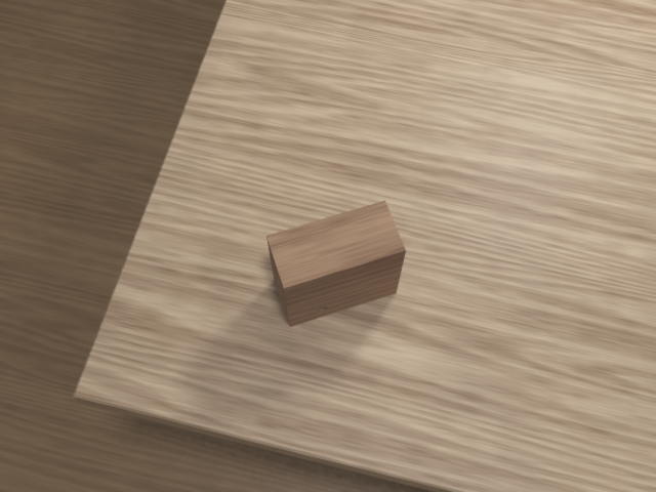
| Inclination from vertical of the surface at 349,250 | 90° |
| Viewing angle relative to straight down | 25° |
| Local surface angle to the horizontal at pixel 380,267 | 90° |
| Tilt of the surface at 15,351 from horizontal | 0° |
